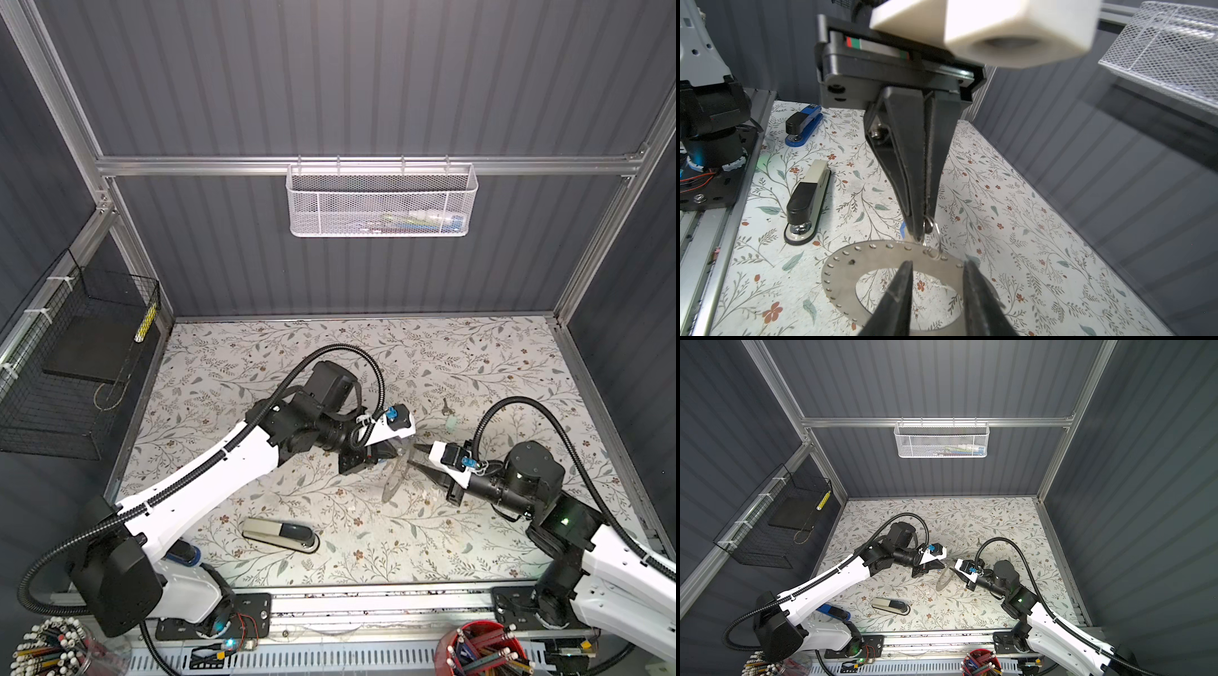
Say whether the spot at (1001, 125) is located less than 1500mm from the camera that shot this.
A) No
B) Yes
=> B
If you stretched a string from the spot at (1022, 99) straight to the spot at (1031, 236), how long would it be?
A) 468mm
B) 870mm
=> A
Give me the depth of the spot at (1080, 296).
A) 380mm
B) 756mm
=> A
Give an estimate of the distance between the spot at (776, 292) and the spot at (1080, 296).
A) 521mm
B) 244mm
C) 114mm
=> A
Depth-wise, the spot at (1164, 268) or the spot at (892, 62): which comes first?
A) the spot at (1164, 268)
B) the spot at (892, 62)
=> B
Which is further into the scene, the spot at (1031, 236) or the spot at (1022, 99)?
A) the spot at (1022, 99)
B) the spot at (1031, 236)
=> A
